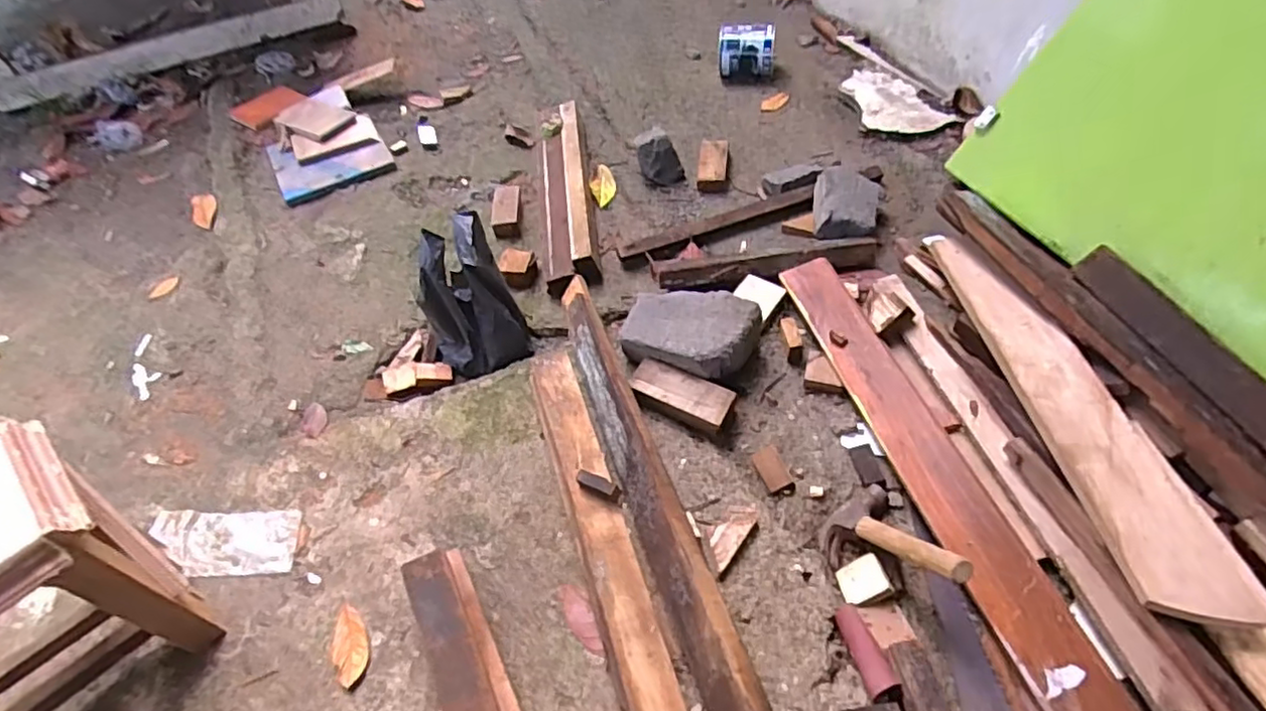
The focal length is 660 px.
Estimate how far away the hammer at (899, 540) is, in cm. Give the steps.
Opposite edges: (856, 494), (963, 583)
Actual size parallel to the image plane ~ 17.0 cm
Apparent size = sqrt((963 - 856)**2 + (583 - 494)**2) = 139 px
Depth = focal length * actual size / apparent size = 660 * 17.0 / 139 = 80.7 cm
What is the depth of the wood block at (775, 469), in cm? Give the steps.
Opposite edges: (759, 448), (784, 490)
Actual size parallel to the image plane ~ 7.1 cm
Apparent size = sqrt((784 - 759)**2 + (490 - 448)**2) = 49 px
Depth = focal length * actual size / apparent size = 660 * 7.1 / 49 = 95.6 cm
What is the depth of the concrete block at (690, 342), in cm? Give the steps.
Opposite edges: (628, 313), (757, 345)
Actual size parallel to the image plane ~ 21.0 cm
Apparent size = sqrt((757 - 628)**2 + (345 - 313)**2) = 133 px
Depth = focal length * actual size / apparent size = 660 * 21.0 / 133 = 104.2 cm
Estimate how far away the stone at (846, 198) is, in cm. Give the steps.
Opposite edges: (843, 165), (843, 238)
Actual size parallel to the image plane ~ 13.4 cm
Apparent size = 238 - 165 = 73 px
Depth = focal length * actual size / apparent size = 660 * 13.4 / 73 = 121.2 cm
